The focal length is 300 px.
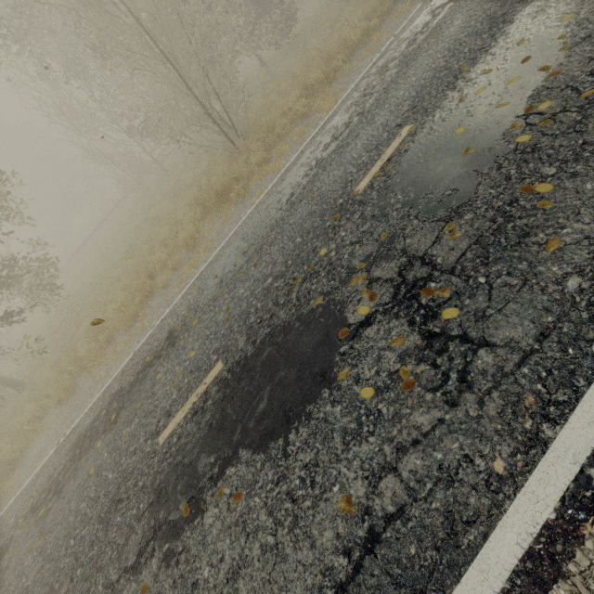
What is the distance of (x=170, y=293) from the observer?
8562 millimetres

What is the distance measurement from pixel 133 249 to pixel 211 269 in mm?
8946

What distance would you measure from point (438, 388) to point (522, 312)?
3.10ft

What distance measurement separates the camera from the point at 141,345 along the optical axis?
7.32m

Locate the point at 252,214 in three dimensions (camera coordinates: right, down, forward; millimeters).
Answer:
(-1104, -2057, 7438)

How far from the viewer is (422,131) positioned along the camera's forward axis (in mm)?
4680

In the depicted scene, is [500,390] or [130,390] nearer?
[500,390]

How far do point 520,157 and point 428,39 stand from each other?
5.15 metres

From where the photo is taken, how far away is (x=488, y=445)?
218 cm

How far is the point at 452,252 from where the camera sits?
3191 mm

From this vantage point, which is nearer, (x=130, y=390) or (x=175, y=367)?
(x=175, y=367)

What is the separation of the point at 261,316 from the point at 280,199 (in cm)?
335

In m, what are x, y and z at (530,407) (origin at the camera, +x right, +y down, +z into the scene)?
(1.69, 0.81, 2.16)

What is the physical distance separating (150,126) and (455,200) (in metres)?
20.2

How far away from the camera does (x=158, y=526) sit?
11.8ft

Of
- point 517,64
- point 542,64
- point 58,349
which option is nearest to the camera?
point 542,64

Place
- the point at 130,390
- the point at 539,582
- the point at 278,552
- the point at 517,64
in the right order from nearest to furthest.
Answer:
the point at 539,582, the point at 278,552, the point at 517,64, the point at 130,390

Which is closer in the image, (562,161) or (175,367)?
(562,161)

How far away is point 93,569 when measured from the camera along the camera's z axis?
390 centimetres

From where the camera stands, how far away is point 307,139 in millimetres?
8023

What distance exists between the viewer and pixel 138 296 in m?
9.41

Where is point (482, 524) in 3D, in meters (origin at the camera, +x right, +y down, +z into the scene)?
(1.24, 1.53, 1.99)

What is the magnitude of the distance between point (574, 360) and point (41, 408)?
1324 centimetres
